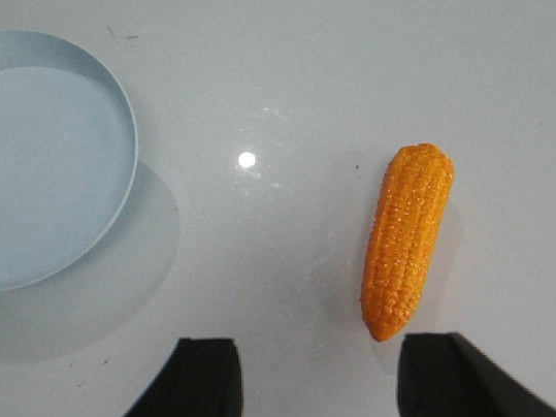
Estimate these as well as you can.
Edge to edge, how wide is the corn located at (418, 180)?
4.0 centimetres
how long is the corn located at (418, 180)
13.5 centimetres
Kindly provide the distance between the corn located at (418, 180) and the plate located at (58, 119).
29.7 centimetres
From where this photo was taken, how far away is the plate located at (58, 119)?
42.0 centimetres
